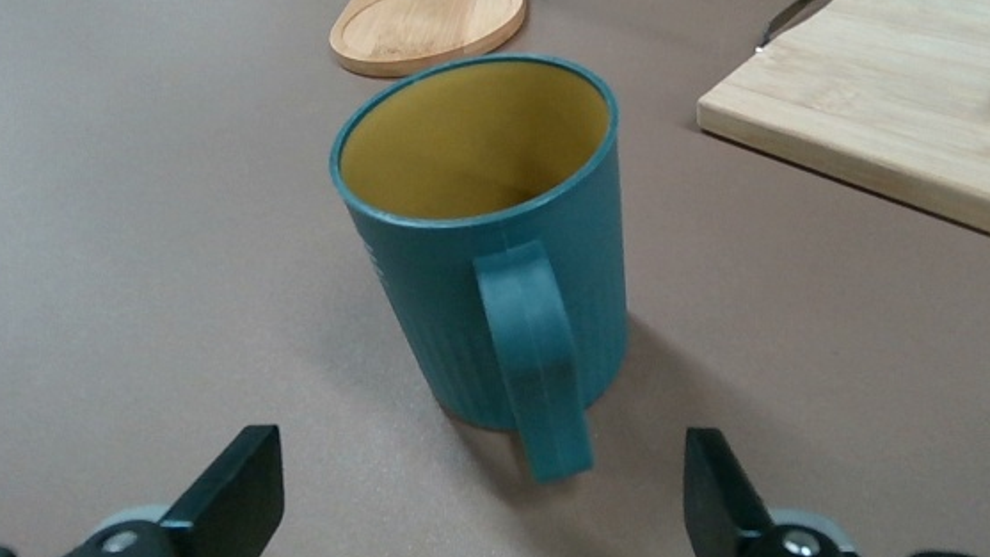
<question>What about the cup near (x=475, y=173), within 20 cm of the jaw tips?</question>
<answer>Yep</answer>
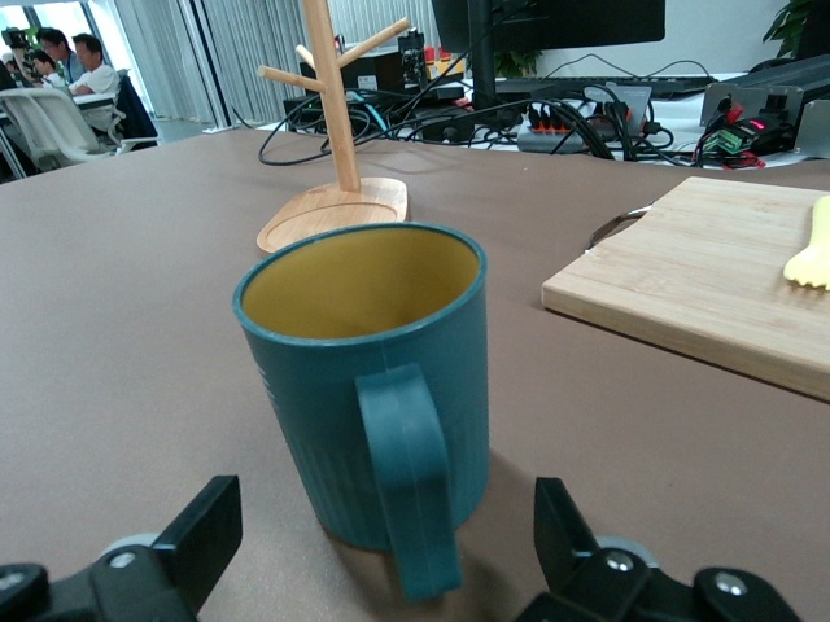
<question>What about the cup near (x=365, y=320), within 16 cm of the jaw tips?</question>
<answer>Yep</answer>
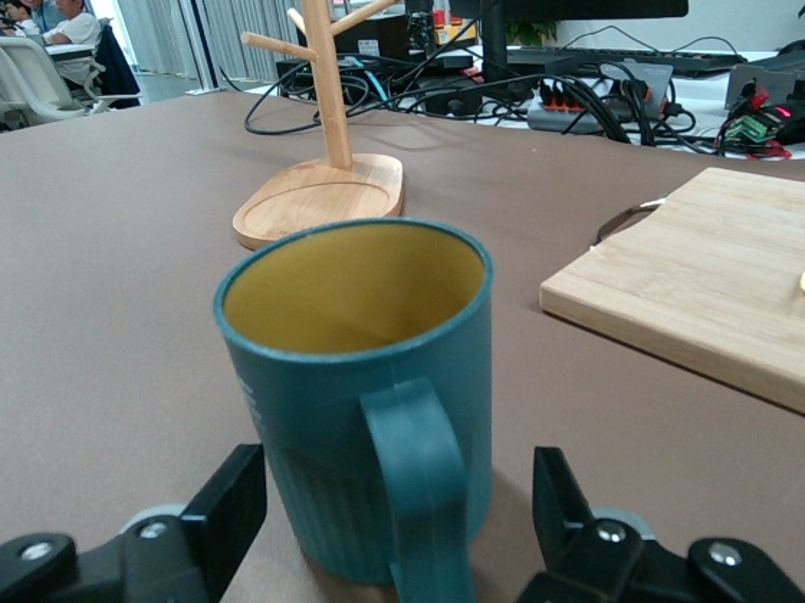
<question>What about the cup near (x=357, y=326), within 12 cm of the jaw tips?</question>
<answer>Yep</answer>
